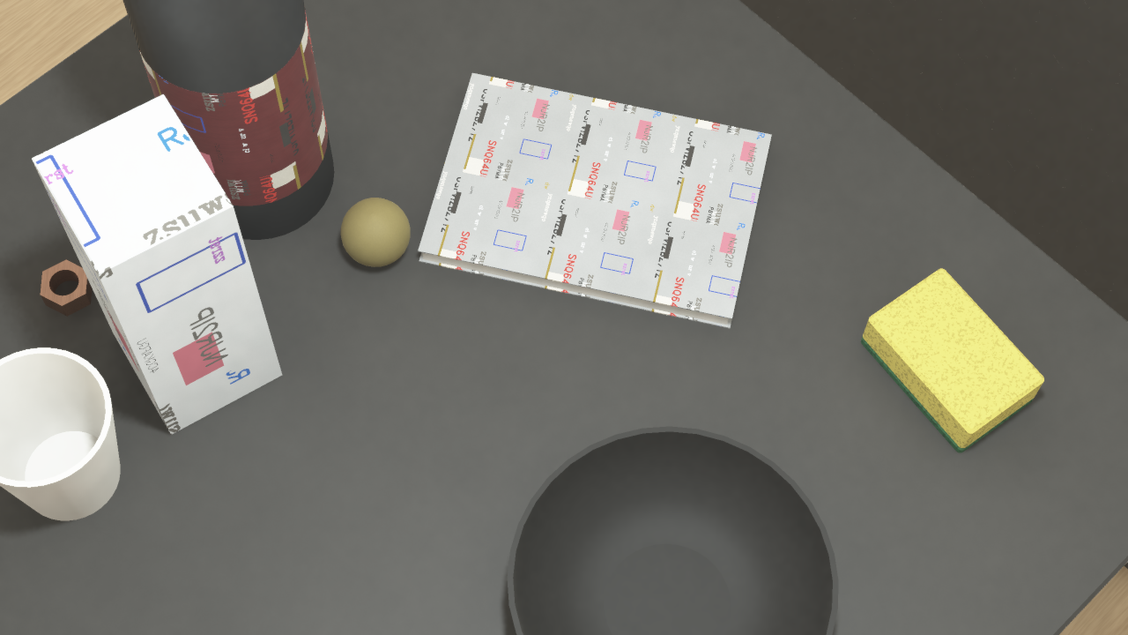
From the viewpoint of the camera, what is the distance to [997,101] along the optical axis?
4.894ft

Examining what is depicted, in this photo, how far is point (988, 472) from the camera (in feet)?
3.35

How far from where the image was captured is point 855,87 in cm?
164.0

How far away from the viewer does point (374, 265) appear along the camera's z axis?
1.05 metres

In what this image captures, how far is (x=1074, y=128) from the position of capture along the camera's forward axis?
1437mm

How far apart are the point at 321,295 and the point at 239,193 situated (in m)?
0.08

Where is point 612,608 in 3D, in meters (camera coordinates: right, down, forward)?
(0.025, 0.154, 0.978)

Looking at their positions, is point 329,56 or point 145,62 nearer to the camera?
point 145,62

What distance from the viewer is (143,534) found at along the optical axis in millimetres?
996

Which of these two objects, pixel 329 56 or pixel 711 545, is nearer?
pixel 711 545

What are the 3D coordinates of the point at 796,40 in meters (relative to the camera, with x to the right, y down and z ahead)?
(0.209, -0.250, 1.664)

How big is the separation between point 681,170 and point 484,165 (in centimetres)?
11.6

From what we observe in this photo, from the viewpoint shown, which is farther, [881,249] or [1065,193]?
[1065,193]

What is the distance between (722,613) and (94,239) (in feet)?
1.24

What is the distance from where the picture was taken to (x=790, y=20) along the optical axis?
5.414ft

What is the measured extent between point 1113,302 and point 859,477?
0.62 m

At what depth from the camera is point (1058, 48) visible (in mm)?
1387
